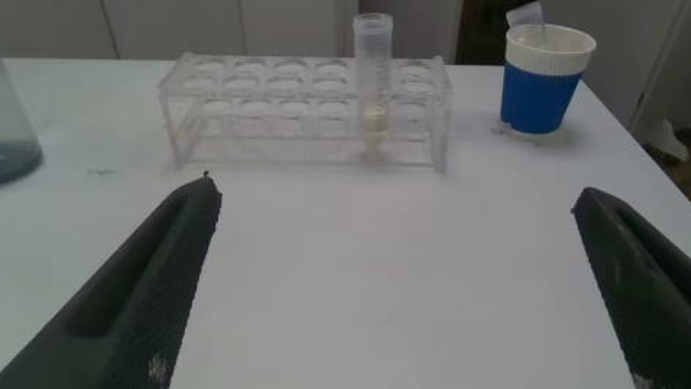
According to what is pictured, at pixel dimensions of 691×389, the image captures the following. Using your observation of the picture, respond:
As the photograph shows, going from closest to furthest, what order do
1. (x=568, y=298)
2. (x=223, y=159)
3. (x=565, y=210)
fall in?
(x=568, y=298), (x=565, y=210), (x=223, y=159)

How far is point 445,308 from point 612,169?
0.772 ft

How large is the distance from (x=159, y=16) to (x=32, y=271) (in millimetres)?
1226

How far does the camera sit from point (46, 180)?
0.408 meters

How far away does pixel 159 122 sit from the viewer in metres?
0.491

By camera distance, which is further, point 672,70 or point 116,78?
point 672,70

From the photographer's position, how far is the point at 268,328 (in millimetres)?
281

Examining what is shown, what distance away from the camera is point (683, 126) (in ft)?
5.935

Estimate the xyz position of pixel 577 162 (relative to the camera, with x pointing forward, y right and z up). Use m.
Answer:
(0.424, 0.212, 0.029)

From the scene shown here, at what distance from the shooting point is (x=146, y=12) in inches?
53.69

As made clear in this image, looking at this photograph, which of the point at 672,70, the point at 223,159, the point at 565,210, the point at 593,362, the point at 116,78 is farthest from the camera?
the point at 672,70

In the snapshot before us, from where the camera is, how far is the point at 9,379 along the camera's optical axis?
0.068m

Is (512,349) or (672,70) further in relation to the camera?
(672,70)

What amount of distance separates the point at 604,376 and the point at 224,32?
135.2cm

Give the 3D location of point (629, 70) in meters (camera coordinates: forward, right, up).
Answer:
(1.481, 0.905, 0.395)

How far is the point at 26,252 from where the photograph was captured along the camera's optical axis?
1.105 feet

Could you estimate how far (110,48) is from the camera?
1.441m

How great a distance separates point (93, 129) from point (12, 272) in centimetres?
19.9

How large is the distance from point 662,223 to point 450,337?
0.211 metres

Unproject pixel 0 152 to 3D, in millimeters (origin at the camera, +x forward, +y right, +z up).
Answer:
(391, -283, 34)

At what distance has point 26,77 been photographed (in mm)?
580

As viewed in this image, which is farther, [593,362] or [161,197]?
[161,197]

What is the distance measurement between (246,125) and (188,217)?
34.3 cm
